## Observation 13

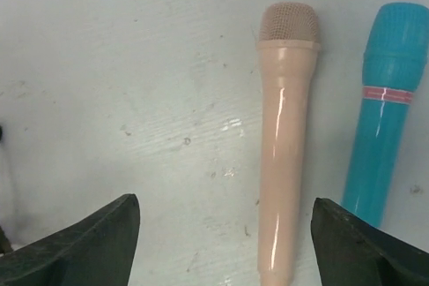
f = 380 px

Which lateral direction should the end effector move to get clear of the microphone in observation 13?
left
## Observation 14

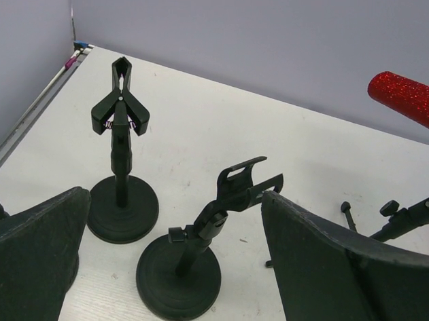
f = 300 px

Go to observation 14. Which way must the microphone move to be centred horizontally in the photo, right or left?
left
